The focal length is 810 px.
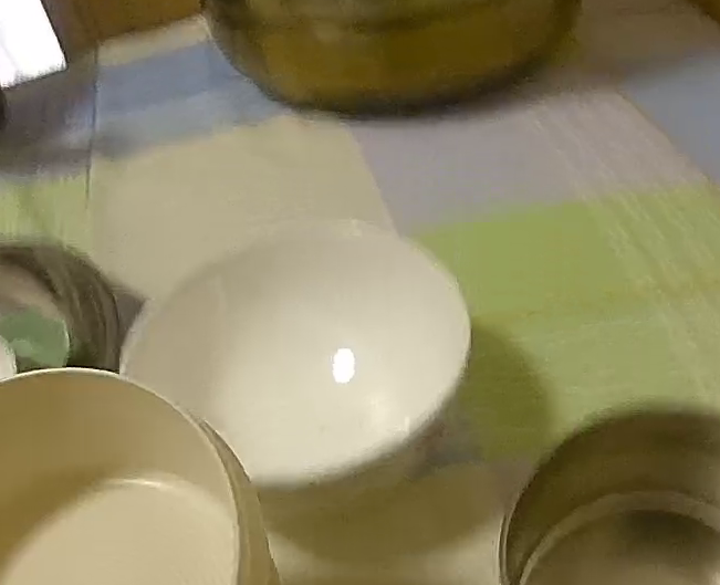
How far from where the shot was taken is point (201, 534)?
17.4 centimetres

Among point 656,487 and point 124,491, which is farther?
point 656,487

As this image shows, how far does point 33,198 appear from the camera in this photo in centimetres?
51.6

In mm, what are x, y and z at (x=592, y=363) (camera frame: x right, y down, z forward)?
(99, 27, 343)

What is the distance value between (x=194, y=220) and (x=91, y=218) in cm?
7.2

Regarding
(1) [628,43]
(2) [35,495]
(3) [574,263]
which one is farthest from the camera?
(1) [628,43]

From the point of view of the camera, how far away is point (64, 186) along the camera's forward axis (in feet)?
1.70

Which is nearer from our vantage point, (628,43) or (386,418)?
(386,418)

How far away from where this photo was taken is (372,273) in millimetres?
319

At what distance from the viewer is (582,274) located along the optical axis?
1.259 ft

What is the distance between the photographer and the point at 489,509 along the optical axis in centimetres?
29.7

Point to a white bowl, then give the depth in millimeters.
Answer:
(320, 345), 324 millimeters

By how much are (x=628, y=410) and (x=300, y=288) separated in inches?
5.40

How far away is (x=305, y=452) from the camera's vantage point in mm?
308

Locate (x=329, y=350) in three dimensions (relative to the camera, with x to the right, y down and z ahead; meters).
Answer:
(-0.012, 0.022, 0.323)

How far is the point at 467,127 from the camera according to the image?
0.49 metres

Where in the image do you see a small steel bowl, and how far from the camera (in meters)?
(674, 577), 0.264 meters

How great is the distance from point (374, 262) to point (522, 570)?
0.13 m

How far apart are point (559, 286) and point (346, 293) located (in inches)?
4.43
